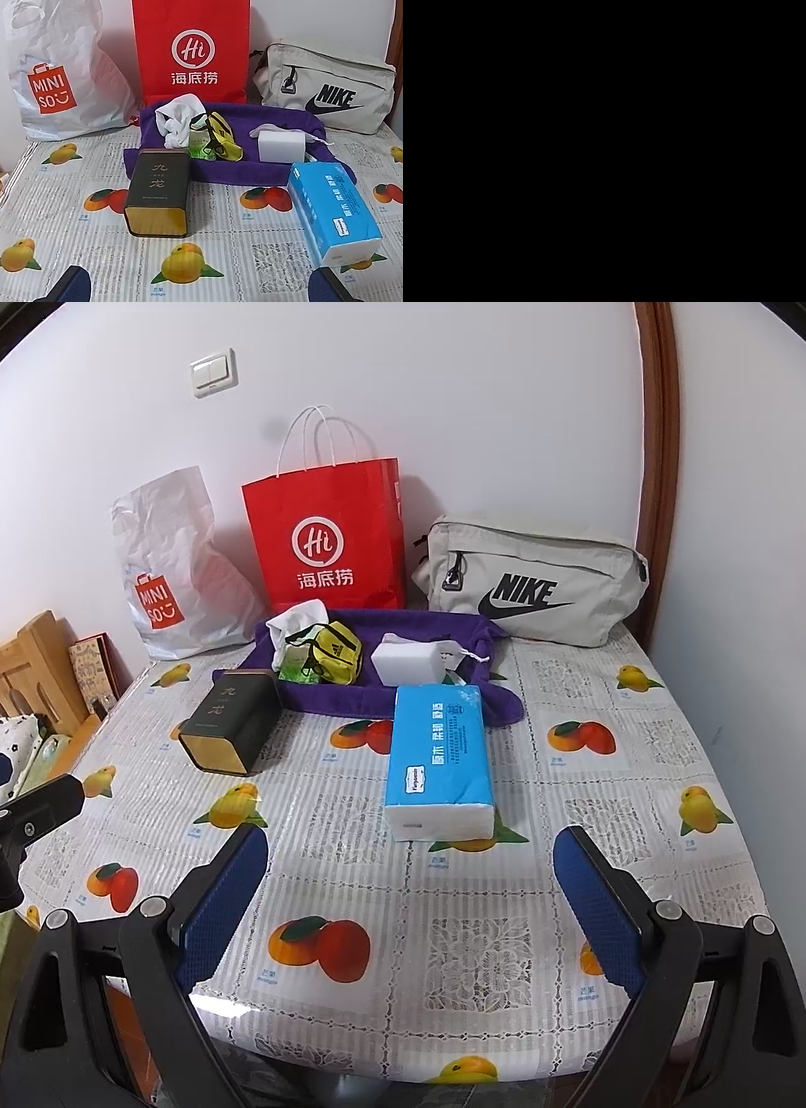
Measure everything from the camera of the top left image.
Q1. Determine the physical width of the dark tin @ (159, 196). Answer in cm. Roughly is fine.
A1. 8 centimeters

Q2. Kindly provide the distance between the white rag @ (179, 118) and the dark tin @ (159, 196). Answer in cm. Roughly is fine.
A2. 23 centimeters

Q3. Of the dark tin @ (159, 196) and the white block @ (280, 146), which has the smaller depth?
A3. the dark tin

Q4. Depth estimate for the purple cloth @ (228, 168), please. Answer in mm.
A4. 443 millimeters

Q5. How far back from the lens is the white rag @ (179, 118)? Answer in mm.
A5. 525 millimeters

